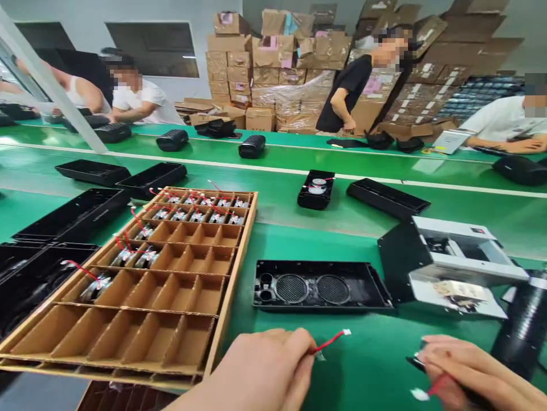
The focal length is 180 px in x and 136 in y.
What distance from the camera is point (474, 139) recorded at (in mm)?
1247

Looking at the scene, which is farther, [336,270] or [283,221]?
[283,221]

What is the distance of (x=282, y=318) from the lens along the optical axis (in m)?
0.327

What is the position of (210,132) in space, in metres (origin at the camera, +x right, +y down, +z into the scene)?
(-0.414, -0.629, 1.155)

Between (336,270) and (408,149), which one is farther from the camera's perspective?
(408,149)

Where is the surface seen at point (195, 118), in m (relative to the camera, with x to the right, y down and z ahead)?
(-1.369, -2.015, 3.075)

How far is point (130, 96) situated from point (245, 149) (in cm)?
147.3

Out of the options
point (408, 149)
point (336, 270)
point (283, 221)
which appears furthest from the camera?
point (408, 149)

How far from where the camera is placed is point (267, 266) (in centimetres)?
38.3

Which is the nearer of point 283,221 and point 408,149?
point 283,221

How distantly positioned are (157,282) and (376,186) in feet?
2.409

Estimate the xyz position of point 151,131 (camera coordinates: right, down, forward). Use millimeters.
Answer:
(-1088, -873, 1561)

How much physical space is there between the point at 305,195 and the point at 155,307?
1.551 feet

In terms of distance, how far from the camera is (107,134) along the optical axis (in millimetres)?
1013

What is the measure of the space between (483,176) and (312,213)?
1209 millimetres

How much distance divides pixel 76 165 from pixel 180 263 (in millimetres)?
849

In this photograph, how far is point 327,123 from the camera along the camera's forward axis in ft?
5.369

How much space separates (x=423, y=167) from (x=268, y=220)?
1.441m

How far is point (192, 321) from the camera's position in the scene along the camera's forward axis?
0.293m

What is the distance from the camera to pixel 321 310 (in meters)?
0.327

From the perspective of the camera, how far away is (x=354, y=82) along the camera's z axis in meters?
1.236

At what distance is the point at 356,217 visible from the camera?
0.594 metres

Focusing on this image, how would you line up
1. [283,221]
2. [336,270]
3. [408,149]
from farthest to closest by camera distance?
[408,149] > [283,221] > [336,270]
